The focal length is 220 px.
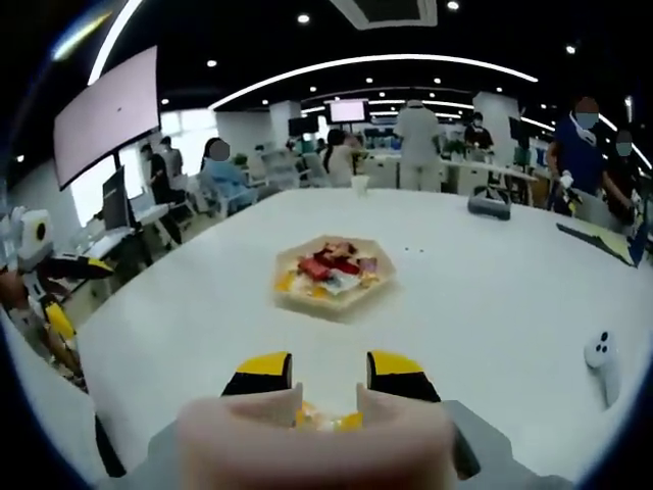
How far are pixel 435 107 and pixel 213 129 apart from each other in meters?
6.048

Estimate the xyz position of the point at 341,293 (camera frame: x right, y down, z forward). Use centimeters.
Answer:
(1.6, 6.0, 31.7)

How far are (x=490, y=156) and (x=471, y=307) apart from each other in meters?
3.759

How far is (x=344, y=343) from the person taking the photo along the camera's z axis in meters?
0.256

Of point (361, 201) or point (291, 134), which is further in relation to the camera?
point (291, 134)

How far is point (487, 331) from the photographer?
227mm

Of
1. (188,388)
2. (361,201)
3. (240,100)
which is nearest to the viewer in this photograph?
(188,388)

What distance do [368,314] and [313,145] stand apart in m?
4.053

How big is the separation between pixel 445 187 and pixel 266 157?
7.929 feet

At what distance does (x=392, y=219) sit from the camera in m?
0.611

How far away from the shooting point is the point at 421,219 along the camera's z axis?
59.3cm

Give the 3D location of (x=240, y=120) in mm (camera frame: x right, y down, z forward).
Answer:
(-2426, -3559, 4673)

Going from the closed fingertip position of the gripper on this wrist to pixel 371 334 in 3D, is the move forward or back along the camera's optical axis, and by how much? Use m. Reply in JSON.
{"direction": "forward", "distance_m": 0.136}

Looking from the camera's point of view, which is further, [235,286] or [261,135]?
[261,135]

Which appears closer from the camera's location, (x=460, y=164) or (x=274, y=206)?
(x=274, y=206)

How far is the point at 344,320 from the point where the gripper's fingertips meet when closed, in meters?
0.169

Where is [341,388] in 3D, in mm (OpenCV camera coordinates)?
(12, 145, 199)

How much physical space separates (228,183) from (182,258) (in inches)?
57.19

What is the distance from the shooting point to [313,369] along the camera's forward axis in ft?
0.738

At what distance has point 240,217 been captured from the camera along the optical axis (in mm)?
785

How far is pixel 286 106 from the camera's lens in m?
4.890

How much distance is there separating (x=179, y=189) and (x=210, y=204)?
2057 mm

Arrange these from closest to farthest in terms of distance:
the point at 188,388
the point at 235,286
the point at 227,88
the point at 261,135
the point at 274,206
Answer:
the point at 188,388 < the point at 235,286 < the point at 274,206 < the point at 227,88 < the point at 261,135

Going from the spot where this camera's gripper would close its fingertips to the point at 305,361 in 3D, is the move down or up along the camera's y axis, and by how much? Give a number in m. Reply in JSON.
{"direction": "down", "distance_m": 0.075}

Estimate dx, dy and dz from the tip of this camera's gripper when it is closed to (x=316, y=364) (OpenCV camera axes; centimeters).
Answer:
(-2.7, 7.6, 10.2)

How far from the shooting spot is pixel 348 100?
2364 mm

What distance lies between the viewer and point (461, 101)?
405.4 centimetres
